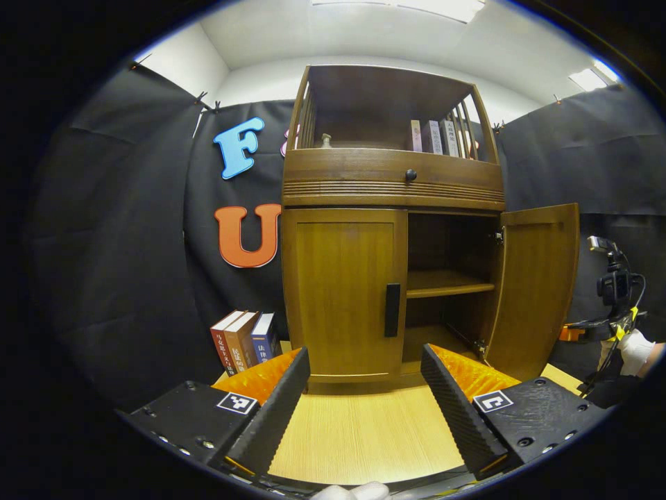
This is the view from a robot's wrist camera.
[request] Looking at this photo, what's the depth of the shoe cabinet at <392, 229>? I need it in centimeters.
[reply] 45.4 cm
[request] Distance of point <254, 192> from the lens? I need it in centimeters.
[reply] 88.0 cm
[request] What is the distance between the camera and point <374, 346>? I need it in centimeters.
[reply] 48.2 cm
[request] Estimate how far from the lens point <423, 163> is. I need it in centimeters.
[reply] 44.3 cm
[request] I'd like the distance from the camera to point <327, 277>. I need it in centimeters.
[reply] 46.3 cm
